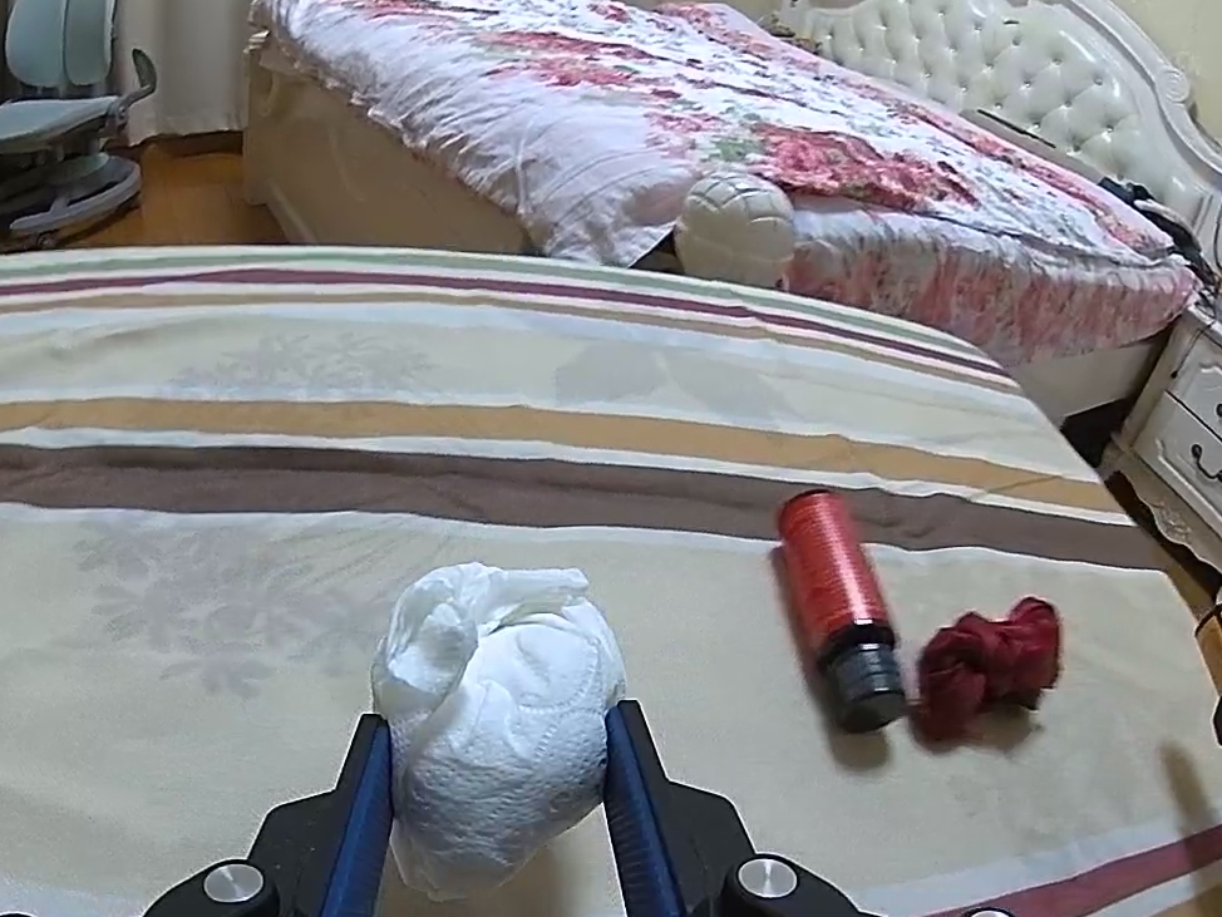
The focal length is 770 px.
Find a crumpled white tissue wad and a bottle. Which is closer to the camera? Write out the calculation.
Crumpled white tissue wad: pixel (498, 706), depth ≈ 11.0 cm
Bottle: pixel (834, 601), depth ≈ 18.4 cm
Comparison: 11.0 < 18.4
Closer: crumpled white tissue wad
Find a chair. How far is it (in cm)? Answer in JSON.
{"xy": [40, 123], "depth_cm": 153.2}
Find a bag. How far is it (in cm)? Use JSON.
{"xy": [990, 664], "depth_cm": 17.1}
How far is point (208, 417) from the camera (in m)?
0.24
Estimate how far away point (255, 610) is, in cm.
18.3
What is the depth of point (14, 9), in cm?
148.2
